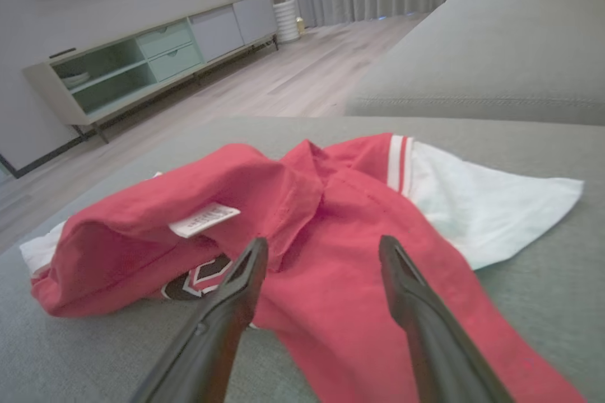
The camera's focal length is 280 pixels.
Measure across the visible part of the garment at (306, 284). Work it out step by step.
Actual span ≈ 13.2 cm
Endpoints: (306, 141), (306, 378)
Span in the image = 378 - 141 = 237 px
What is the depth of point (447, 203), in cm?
16.6
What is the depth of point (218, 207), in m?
0.137
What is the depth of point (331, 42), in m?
2.590
